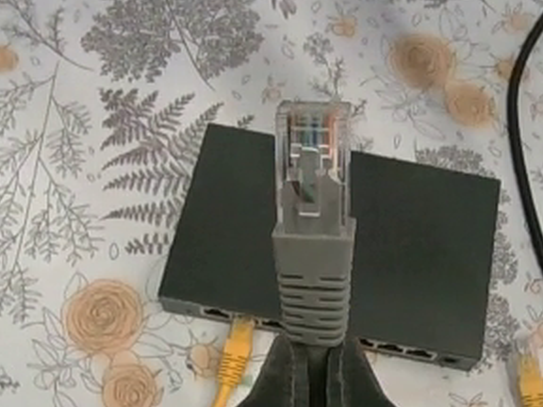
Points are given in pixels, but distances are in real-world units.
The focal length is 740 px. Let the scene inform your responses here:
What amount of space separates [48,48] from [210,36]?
95 millimetres

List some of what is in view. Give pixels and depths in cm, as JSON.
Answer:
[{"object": "grey plug", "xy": [313, 221], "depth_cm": 12.4}]

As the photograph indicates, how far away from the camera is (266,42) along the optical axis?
45.6 centimetres

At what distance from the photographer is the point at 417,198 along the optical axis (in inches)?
14.97

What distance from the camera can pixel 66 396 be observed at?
14.25 inches

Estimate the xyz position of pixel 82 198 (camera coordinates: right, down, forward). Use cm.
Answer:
(-10.1, -0.2, 41.0)

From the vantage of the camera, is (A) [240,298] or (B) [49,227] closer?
(A) [240,298]

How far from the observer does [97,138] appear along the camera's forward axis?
42.7 centimetres

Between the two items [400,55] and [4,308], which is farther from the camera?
[400,55]

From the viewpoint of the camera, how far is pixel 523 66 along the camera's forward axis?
44.4cm

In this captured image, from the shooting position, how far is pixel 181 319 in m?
0.379

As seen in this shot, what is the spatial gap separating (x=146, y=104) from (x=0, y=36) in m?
0.100

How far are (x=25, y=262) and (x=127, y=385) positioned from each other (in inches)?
3.40

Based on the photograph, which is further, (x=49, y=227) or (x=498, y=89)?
(x=498, y=89)

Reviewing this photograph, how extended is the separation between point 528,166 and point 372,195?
10.3cm

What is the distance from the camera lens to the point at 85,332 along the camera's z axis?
0.376 meters

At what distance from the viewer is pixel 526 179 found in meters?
0.409

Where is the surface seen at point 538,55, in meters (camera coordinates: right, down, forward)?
(0.165, -0.091, 0.452)
